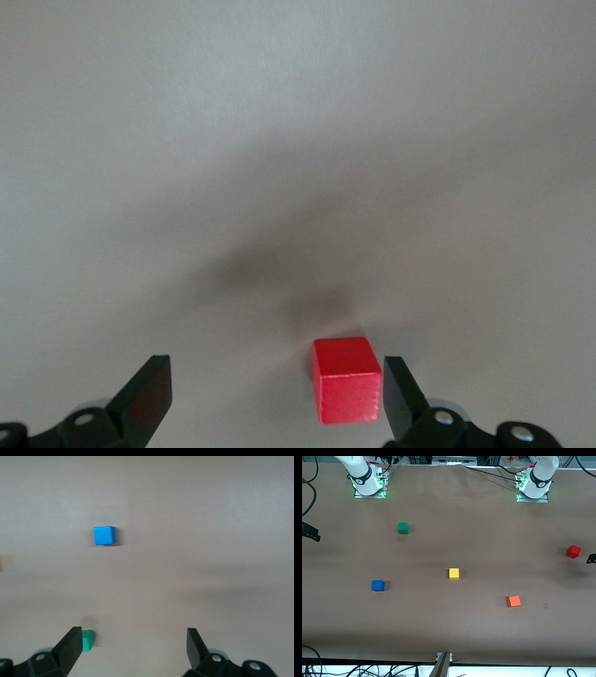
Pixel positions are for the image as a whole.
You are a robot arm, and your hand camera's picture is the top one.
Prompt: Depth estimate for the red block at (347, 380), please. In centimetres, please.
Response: 28.4 centimetres

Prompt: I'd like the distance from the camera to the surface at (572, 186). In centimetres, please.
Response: 30.2 centimetres

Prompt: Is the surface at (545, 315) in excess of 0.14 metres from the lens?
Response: yes

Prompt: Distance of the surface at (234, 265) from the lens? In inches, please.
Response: 11.6 inches

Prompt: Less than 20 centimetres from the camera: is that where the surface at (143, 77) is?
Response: no

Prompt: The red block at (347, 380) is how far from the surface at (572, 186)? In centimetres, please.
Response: 24.8 centimetres

